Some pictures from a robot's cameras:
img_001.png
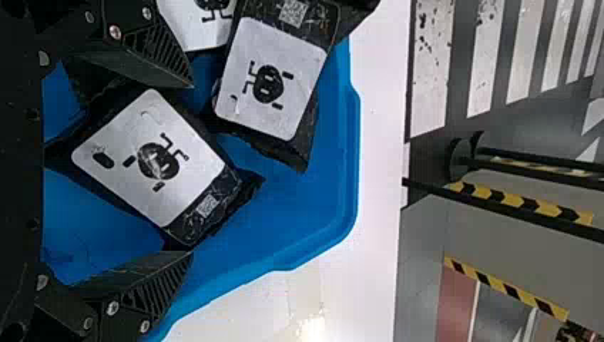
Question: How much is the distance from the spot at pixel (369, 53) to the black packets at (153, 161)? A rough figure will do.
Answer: 0.26m.

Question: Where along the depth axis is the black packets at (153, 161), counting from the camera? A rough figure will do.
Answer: 0.17m.

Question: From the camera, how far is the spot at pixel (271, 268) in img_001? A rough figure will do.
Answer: 0.22m.

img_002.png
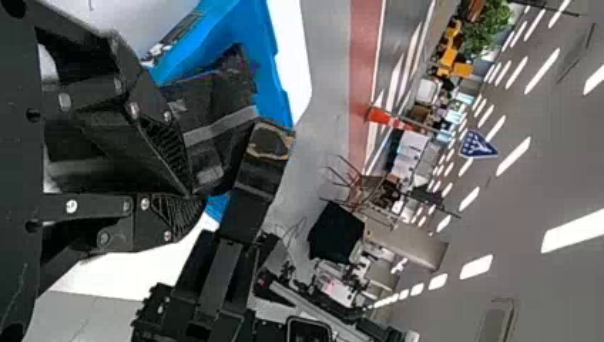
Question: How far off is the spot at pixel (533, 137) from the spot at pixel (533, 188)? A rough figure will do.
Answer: 1.31m.

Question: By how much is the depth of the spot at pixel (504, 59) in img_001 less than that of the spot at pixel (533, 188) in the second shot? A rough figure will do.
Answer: 1.93m.

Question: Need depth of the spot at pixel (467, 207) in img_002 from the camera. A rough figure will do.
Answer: 6.94m.

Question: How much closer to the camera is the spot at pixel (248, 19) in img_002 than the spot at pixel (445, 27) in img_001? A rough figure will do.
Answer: 1.39m.

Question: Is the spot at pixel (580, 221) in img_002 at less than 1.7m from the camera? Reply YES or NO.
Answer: NO.

